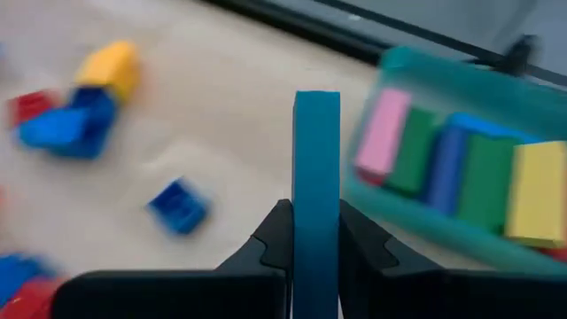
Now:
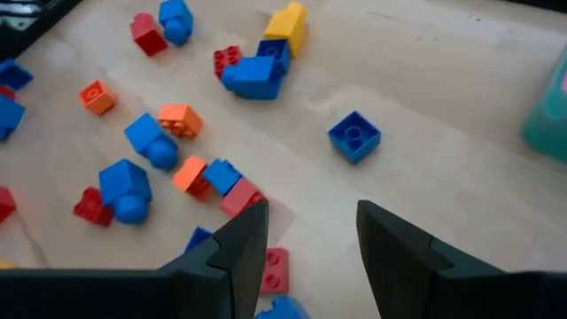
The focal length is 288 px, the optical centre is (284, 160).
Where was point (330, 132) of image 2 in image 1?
[150, 203]
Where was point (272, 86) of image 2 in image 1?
[89, 143]
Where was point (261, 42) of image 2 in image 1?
[77, 89]
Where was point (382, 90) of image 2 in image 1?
[217, 145]
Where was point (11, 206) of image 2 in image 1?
out of view
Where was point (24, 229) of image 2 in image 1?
out of view
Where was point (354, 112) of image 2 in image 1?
[177, 181]
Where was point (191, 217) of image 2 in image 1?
out of view
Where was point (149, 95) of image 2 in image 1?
out of view
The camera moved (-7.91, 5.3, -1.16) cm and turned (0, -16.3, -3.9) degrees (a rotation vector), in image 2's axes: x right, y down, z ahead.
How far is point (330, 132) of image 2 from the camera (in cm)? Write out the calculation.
Match in image 1: (150, 203)
Lens distortion: small
Corrected for the turn = (150, 203) rotated by (0, 16.3, 3.9) degrees = (238, 194)
Shift in x = 238 − 330 = -92 px
Pixels from centre = 238 − 284 = -46 px
Depth = (focal length × move right − pixels from centre × move ahead) / shift = (288 × (-7.91) − (-46) × (-1.16)) / (-92) = (-2278.08 − 53.36) / (-92) = -2331.44 / (-92) = 25.3 cm
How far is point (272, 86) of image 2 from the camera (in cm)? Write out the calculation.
Match in image 1: (89, 143)
Lens distortion: small
Corrected for the turn = (89, 143) rotated by (0, 16.3, 3.9) degrees = (193, 136)
Shift in x = 193 − 272 = -79 px
Pixels from centre = 193 − 284 = -91 px
Depth = (focal length × move right − pixels from centre × move ahead) / shift = (288 × (-7.91) − (-91) × (-1.16)) / (-79) = (-2278.08 − 105.56) / (-79) = -2383.64 / (-79) = 30.2 cm
